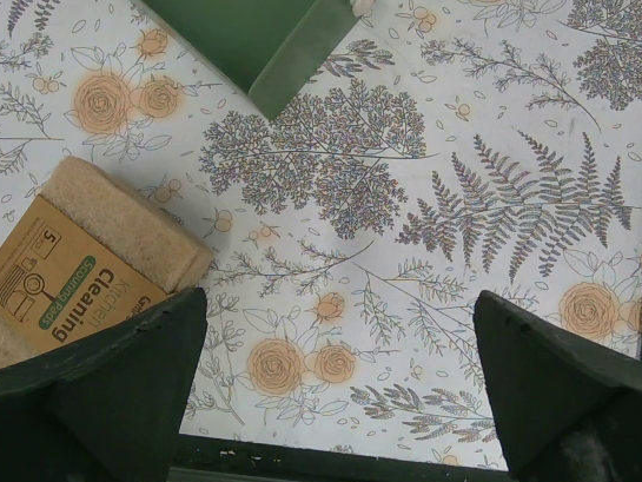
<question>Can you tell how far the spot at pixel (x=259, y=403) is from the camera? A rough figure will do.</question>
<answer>13 inches</answer>
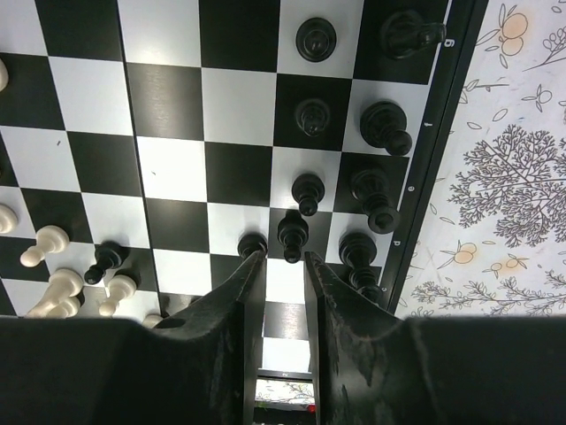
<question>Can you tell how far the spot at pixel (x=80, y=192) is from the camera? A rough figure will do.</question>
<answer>7 inches</answer>
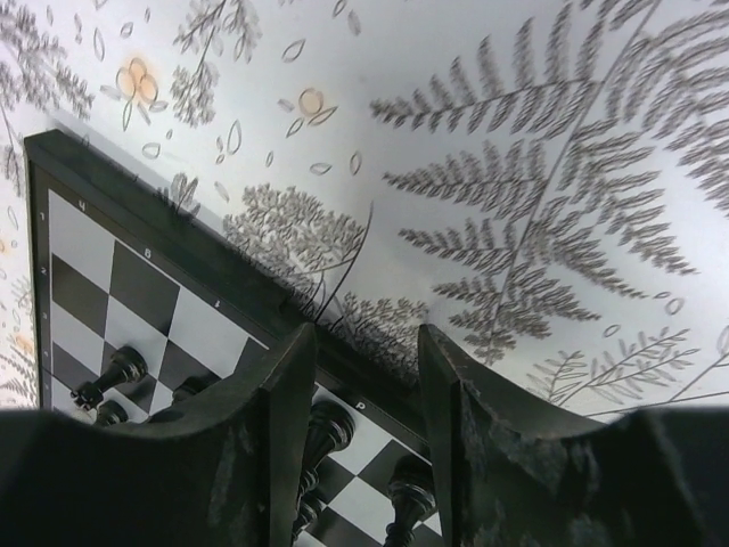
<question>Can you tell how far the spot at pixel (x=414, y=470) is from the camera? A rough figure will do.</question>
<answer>7 inches</answer>
